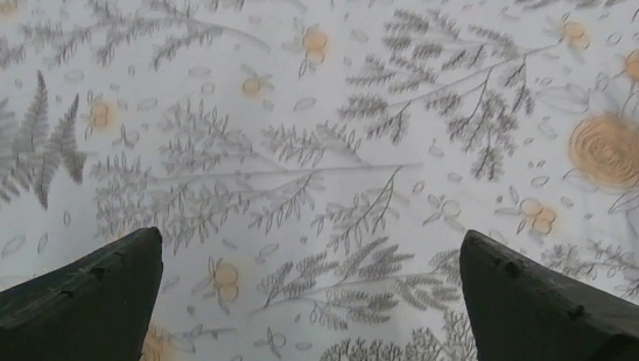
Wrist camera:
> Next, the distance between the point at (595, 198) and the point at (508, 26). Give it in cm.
10.2 centimeters
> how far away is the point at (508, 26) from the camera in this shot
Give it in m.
0.270 meters
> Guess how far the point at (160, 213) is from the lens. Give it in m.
0.232 meters
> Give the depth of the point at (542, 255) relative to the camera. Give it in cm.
22.3 centimeters
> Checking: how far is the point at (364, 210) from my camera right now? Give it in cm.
23.2 centimeters
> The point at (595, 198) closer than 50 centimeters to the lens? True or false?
true
